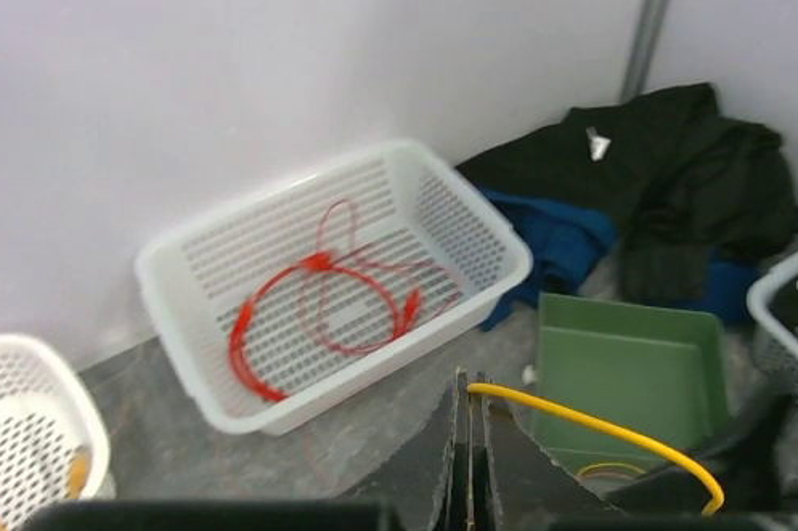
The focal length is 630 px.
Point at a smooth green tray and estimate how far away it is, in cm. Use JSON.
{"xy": [636, 366], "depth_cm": 71.0}
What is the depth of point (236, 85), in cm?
60.0
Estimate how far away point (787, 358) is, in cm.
63.3
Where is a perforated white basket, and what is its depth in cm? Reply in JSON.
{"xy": [423, 214], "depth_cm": 78.2}
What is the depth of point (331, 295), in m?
0.739
